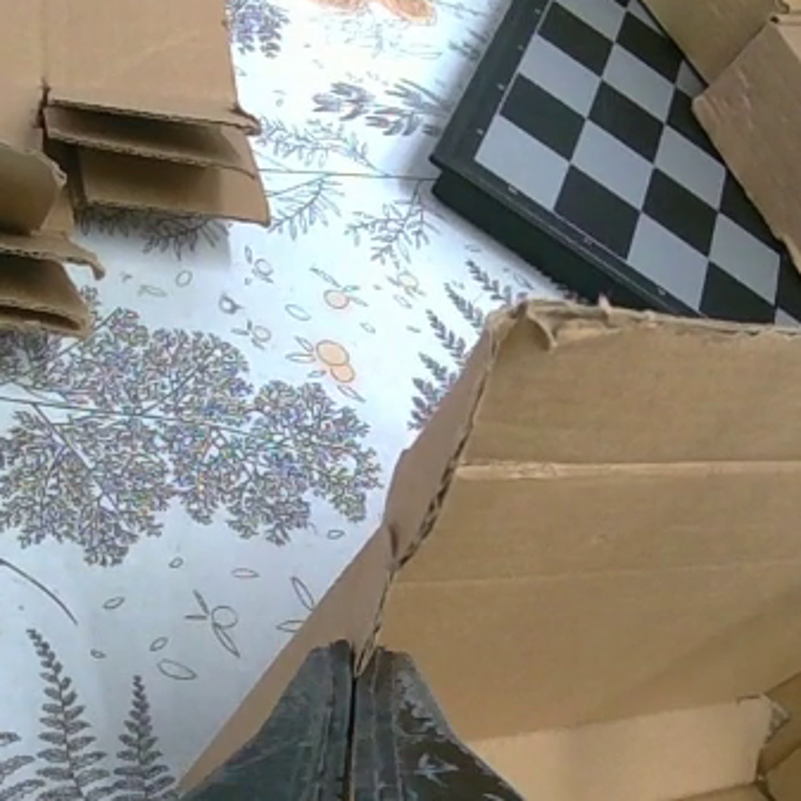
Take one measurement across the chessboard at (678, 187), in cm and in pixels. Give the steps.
True size ≈ 16.3 cm
Opposite edges: (484, 55), (792, 265)
Size in pixels = √((792 − 484)² + (265 − 55)²) = 373 px
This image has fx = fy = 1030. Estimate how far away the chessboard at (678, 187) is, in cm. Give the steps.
Depth = focal length × true size / size in pixels = 1030 × 16.3 / 373 = 45.0 cm
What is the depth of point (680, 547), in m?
0.19
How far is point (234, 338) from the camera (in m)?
0.32
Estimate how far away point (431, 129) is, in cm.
41.5
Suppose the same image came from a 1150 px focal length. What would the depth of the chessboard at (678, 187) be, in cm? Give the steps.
Depth = focal length × true size / size in pixels = 1150 × 16.3 / 373 = 50.3 cm
